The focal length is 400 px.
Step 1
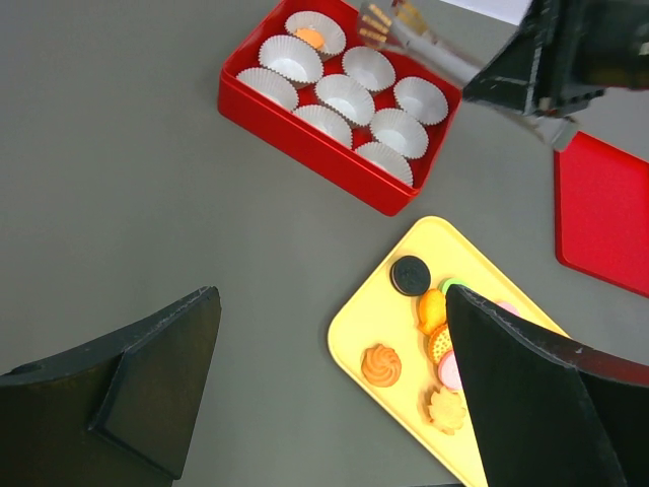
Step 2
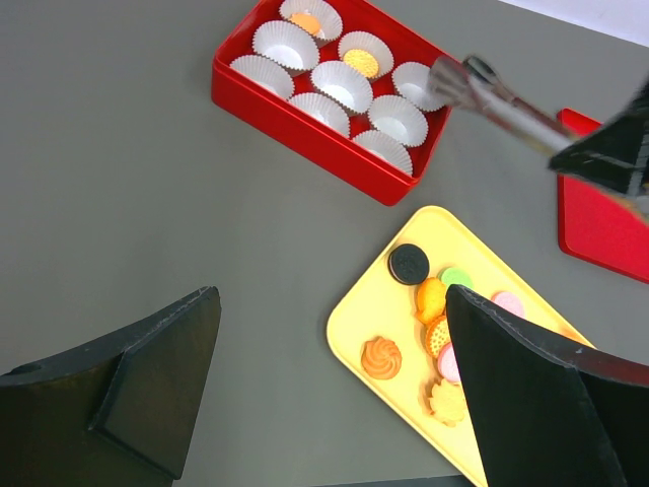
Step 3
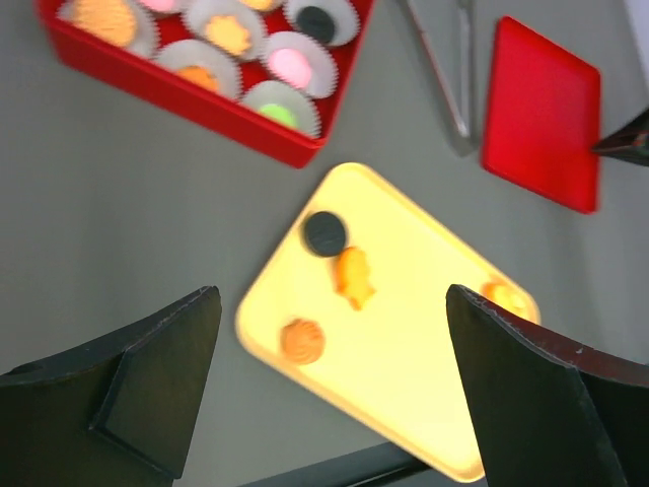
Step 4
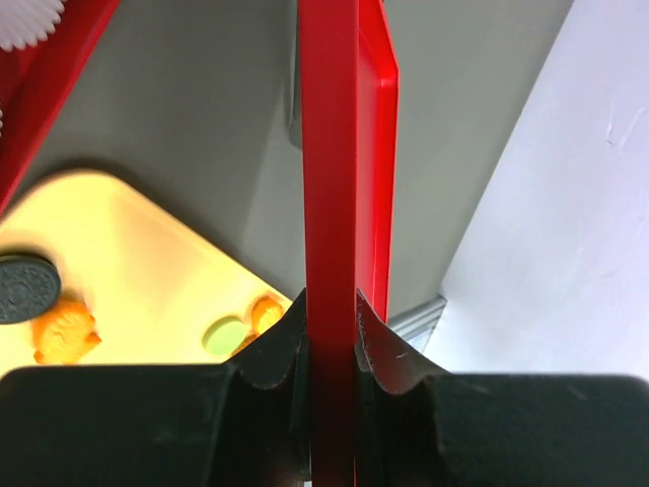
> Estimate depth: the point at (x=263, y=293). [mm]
~402 mm
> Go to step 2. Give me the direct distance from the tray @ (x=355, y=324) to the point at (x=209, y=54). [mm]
~350 mm
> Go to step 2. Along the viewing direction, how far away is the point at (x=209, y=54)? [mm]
~458 mm
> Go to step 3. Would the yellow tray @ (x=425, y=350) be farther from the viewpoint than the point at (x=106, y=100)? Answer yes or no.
yes
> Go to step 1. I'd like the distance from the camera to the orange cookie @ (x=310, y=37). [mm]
~508 mm
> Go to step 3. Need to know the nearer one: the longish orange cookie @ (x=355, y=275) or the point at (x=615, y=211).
the longish orange cookie @ (x=355, y=275)
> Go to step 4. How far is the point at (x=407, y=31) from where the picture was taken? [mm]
~351 mm
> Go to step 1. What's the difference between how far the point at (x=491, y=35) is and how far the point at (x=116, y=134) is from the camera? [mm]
~258 mm
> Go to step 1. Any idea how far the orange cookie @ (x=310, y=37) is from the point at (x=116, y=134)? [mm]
~268 mm
